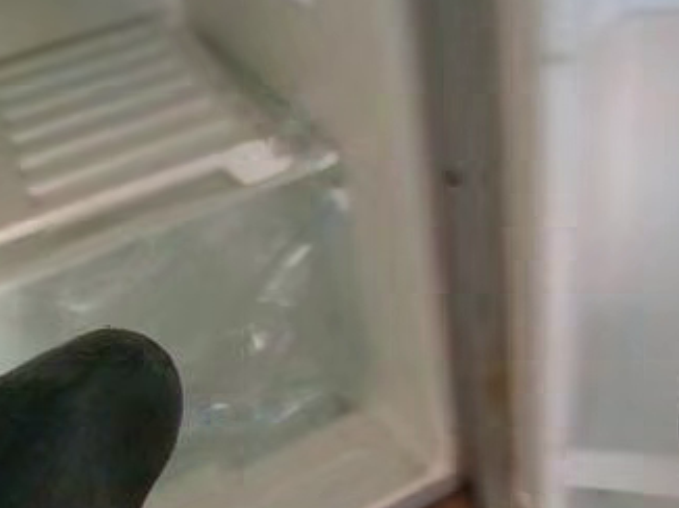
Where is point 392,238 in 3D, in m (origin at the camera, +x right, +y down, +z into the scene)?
(0.031, -0.008, 0.498)

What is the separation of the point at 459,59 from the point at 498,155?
4.4cm

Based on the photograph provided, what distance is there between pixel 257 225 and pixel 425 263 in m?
0.113

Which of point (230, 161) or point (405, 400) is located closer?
point (230, 161)

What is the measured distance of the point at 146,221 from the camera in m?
0.481

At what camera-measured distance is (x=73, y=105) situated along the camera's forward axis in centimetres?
56.4

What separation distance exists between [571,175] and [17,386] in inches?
10.18

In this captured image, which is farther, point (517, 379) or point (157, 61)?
point (157, 61)

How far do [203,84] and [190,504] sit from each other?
306 mm

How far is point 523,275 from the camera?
13.53 inches

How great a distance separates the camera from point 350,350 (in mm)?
622

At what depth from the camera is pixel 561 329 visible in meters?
0.357

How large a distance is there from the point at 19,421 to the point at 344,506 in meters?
0.564

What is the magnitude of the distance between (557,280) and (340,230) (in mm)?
231

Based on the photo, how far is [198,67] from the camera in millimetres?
581

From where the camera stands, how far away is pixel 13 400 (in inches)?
3.02

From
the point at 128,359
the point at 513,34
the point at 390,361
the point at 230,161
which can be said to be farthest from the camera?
the point at 390,361

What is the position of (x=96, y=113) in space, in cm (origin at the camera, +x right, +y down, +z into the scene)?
(-15.1, -8.6, 54.9)

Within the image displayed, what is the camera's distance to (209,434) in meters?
0.609

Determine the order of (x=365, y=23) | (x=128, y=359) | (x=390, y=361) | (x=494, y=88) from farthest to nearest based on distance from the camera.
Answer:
(x=390, y=361) → (x=365, y=23) → (x=494, y=88) → (x=128, y=359)

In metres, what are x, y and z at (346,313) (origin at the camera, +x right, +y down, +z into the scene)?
(0.005, 0.043, 0.598)

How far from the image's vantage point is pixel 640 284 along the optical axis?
0.424 metres
